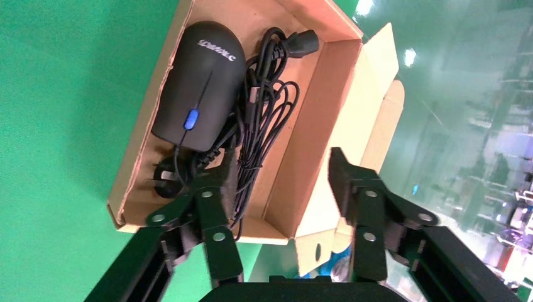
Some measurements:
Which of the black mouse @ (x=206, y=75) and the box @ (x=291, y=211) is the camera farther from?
The box

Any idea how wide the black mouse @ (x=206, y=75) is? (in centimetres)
About 5.8cm

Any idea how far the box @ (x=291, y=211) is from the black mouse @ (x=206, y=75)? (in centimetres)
About 18.7cm

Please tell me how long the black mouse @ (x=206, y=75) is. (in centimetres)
About 10.4cm

